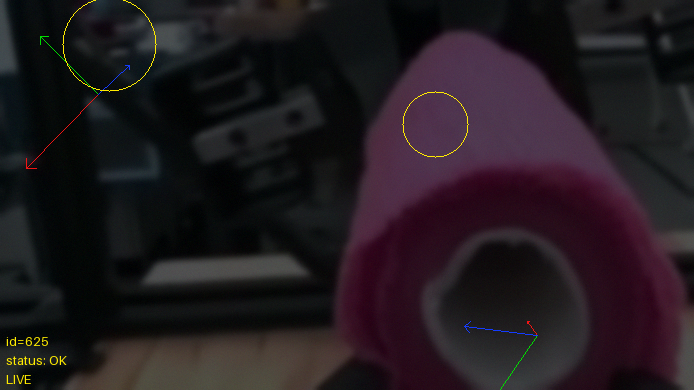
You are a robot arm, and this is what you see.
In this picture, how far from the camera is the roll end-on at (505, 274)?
around 0.110 m
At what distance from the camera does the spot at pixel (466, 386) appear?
around 0.105 m
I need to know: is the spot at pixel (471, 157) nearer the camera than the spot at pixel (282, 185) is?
yes
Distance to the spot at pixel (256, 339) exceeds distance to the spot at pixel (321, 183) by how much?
around 0.393 m
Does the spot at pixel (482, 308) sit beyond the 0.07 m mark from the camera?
yes
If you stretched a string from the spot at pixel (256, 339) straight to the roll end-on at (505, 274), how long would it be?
around 0.578 m
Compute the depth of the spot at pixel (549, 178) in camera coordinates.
around 0.099 m
